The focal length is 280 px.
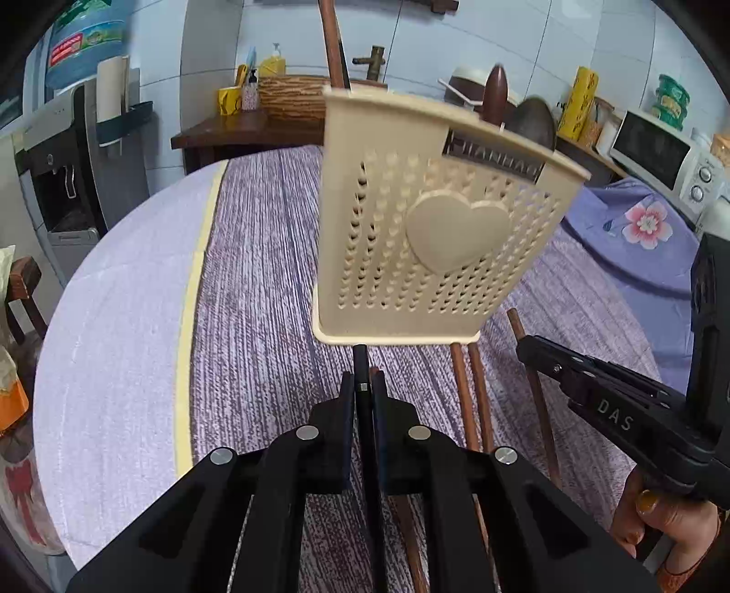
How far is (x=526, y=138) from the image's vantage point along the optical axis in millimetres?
132

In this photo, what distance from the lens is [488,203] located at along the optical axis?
0.116 meters

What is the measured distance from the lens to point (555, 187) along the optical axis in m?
0.109

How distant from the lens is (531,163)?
9.9 centimetres

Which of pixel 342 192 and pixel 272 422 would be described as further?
pixel 272 422

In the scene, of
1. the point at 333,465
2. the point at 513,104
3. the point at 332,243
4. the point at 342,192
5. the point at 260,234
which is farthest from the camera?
the point at 513,104

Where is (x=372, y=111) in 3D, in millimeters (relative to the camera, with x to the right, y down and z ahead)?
(3, -70, 83)

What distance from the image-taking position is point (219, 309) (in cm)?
19.5

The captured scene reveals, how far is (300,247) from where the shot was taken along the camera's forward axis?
257 mm

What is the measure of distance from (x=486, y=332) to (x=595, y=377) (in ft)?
0.417

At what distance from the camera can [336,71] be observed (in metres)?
0.101

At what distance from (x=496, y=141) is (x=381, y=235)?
0.226 feet

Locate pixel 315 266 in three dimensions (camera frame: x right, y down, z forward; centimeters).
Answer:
(-4.3, -3.6, 24.4)

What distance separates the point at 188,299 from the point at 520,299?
0.314 metres

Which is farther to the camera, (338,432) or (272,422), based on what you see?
(272,422)

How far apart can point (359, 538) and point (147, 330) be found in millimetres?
203

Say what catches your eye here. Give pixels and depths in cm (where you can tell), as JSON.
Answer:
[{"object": "beige perforated utensil holder", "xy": [438, 228], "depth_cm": 12.6}, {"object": "water dispenser", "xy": [69, 151]}, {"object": "black chopstick", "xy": [361, 365]}, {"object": "white microwave", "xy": [666, 160]}]

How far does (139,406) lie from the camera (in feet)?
0.426
